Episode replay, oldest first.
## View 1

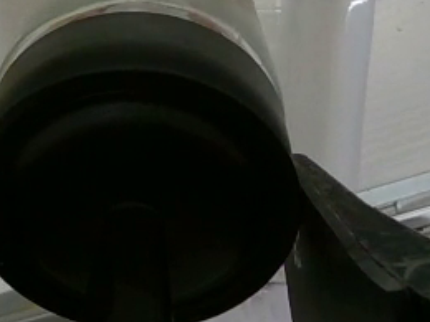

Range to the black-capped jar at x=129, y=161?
Roughly 112 mm.
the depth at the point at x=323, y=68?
Roughly 209 mm.
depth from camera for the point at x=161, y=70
Roughly 109 mm.
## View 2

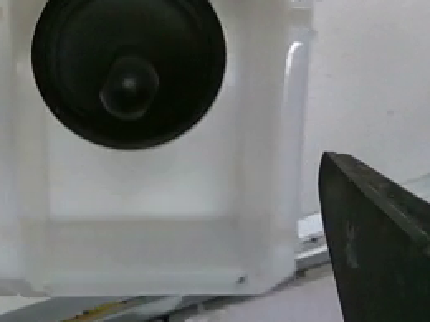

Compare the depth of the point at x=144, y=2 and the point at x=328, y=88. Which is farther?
The point at x=328, y=88.
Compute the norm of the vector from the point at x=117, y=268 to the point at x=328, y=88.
Roughly 136 mm.
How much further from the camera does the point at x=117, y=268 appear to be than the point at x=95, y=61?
Roughly 106 mm.
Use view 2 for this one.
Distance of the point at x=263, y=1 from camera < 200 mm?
No.
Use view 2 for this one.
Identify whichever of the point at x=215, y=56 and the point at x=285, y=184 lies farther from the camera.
The point at x=285, y=184.
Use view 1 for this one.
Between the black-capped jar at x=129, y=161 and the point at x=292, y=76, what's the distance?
Roughly 156 mm.
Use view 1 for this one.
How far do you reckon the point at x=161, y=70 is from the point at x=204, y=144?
Roughly 15 mm.
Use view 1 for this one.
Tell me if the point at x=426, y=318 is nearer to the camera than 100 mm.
Yes.
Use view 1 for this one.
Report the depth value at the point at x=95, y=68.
Roughly 108 mm.
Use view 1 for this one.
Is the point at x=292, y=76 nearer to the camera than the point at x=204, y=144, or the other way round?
The point at x=204, y=144.
